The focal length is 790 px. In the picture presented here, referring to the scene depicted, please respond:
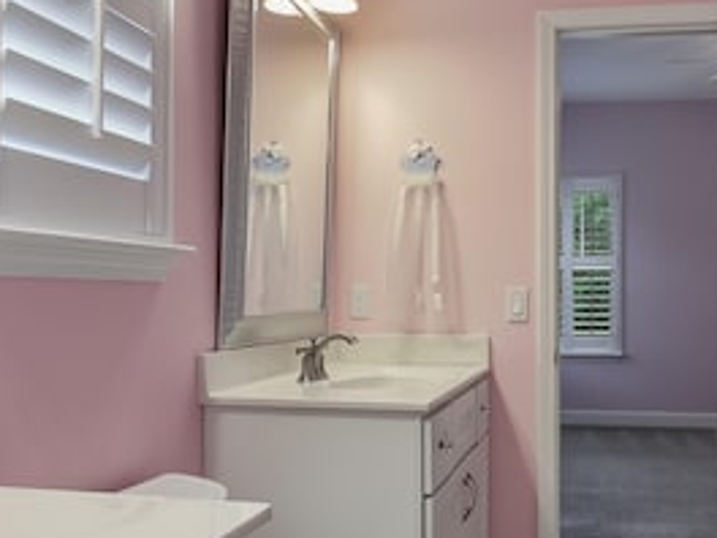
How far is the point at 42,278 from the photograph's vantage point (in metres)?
1.50

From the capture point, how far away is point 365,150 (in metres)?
2.89

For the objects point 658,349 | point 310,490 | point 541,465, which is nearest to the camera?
point 310,490

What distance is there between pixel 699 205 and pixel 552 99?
4046 millimetres

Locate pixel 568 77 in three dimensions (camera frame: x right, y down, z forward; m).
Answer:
(1.54, -1.38, 5.62)

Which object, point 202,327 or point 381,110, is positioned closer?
point 202,327

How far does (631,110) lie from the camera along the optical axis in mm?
6345

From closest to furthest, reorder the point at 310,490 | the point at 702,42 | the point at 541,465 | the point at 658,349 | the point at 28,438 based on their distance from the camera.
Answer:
the point at 28,438 < the point at 310,490 < the point at 541,465 < the point at 702,42 < the point at 658,349

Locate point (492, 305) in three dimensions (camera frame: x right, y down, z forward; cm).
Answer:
(48, 13, 274)

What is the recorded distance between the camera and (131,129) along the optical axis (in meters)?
1.72

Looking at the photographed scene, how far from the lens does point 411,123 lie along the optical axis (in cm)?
285

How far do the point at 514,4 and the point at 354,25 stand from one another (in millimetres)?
584

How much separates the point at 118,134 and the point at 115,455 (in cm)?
65

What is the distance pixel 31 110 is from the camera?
1.44 meters

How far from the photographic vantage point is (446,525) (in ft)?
6.60

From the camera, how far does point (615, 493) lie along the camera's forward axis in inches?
167

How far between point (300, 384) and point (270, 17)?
3.44 ft

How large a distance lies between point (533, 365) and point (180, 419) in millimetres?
1259

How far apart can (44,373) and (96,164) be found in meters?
0.40

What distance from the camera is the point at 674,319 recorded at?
6174mm

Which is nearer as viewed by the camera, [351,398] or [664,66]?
[351,398]

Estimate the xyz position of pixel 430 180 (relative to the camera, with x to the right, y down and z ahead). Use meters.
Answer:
(0.27, -0.31, 2.78)

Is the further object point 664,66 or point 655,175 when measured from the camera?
point 655,175
